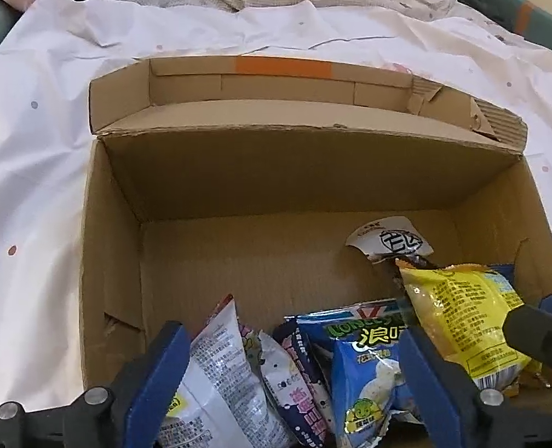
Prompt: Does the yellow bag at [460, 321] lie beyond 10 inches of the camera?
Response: no

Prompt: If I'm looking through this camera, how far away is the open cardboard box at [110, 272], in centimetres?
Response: roughly 15.2 centimetres

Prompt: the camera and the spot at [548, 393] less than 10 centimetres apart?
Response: no

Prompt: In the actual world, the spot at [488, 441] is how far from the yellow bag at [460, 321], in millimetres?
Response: roughly 118 millimetres

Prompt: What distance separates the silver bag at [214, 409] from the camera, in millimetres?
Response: roughly 144 millimetres

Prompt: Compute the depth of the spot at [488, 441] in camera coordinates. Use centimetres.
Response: roughly 5.1 centimetres

